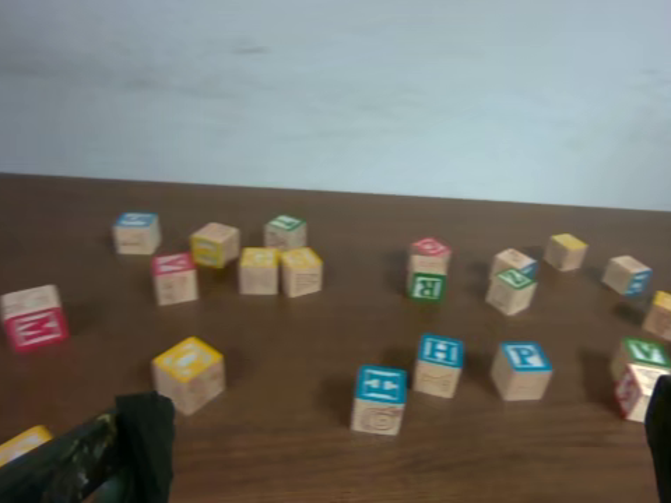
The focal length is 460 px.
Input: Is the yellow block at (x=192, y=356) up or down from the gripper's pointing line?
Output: down
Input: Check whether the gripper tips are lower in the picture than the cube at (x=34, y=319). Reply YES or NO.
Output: YES
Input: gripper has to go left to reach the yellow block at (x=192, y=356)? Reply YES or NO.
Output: YES
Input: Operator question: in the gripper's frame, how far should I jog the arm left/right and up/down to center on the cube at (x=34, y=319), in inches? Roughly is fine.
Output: left: 10 inches, down: 4 inches
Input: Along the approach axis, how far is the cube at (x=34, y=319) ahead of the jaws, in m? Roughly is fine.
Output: about 0.19 metres
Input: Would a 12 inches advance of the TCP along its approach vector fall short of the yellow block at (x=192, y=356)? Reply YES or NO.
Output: NO
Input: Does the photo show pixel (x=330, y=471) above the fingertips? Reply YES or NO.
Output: NO
